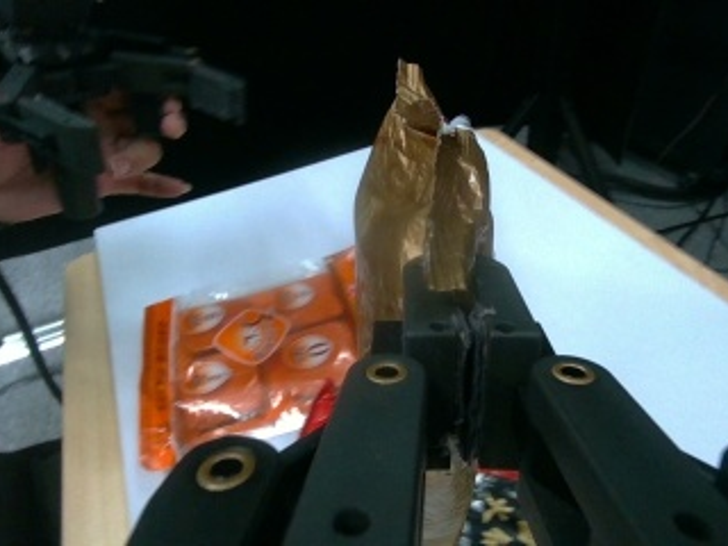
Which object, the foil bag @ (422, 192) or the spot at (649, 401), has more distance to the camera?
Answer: the spot at (649, 401)
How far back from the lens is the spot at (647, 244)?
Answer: about 47.9 centimeters
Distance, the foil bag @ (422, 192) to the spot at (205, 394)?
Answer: about 31.3 centimeters
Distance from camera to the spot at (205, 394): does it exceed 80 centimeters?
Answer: no
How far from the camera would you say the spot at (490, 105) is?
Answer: about 158.1 centimeters
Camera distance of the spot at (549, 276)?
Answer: about 45.9 centimeters
